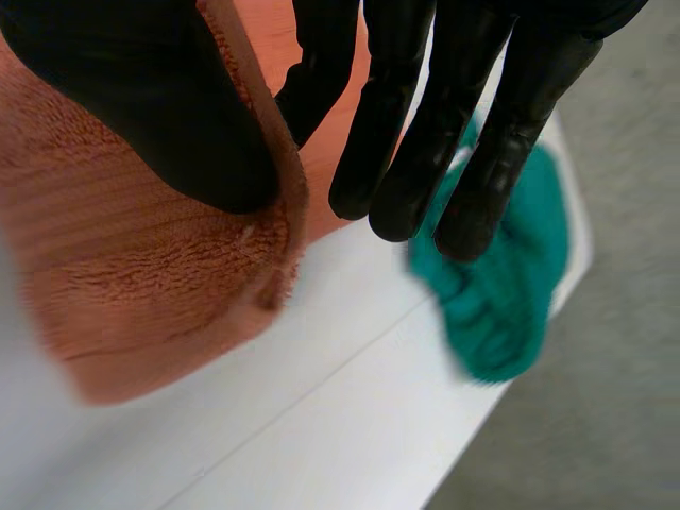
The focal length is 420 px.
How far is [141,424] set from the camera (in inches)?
7.31

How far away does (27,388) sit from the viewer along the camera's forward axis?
0.16 m

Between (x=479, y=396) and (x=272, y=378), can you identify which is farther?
(x=479, y=396)

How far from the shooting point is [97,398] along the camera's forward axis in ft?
0.58

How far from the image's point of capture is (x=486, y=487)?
3.293ft

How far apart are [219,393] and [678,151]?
0.64 metres

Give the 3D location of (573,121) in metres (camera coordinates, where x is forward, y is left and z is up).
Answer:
(0.610, -0.348, 0.191)

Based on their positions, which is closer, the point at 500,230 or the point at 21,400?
the point at 21,400

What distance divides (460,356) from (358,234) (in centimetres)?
12.6

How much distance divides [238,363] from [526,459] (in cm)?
90.2

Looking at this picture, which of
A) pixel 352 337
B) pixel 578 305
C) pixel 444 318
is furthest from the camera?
pixel 578 305

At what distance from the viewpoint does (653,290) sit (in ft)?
2.02

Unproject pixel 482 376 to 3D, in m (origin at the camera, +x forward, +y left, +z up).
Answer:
(0.314, -0.110, -0.094)

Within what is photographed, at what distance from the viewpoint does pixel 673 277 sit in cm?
59.5

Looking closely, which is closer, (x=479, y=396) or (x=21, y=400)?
(x=21, y=400)

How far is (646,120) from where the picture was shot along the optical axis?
552 millimetres

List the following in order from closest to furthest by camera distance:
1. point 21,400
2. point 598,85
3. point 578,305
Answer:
point 21,400 < point 598,85 < point 578,305

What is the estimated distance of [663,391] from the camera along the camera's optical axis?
65.8 centimetres

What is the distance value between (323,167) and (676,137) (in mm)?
529

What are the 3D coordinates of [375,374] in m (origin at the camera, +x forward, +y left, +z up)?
(0.285, -0.027, -0.084)

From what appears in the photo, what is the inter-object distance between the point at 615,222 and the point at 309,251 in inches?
22.20

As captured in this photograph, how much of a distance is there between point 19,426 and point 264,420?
10.9cm

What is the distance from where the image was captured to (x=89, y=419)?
173 millimetres
